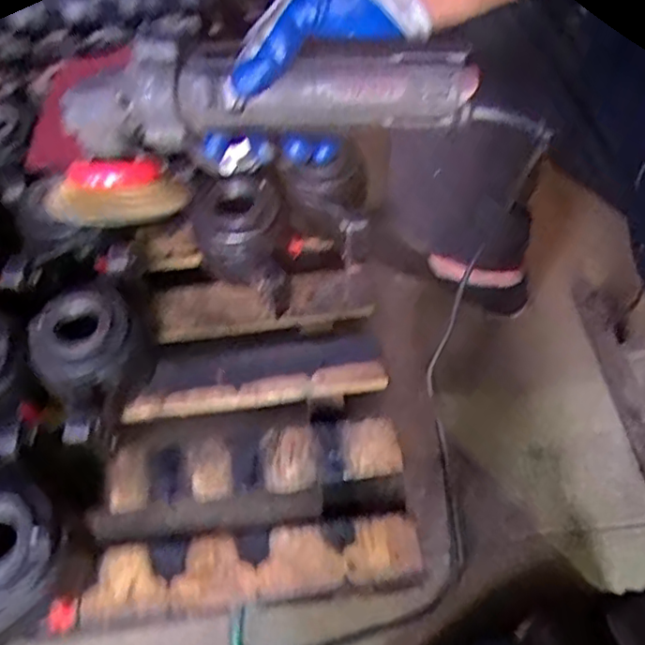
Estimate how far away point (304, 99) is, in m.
0.38
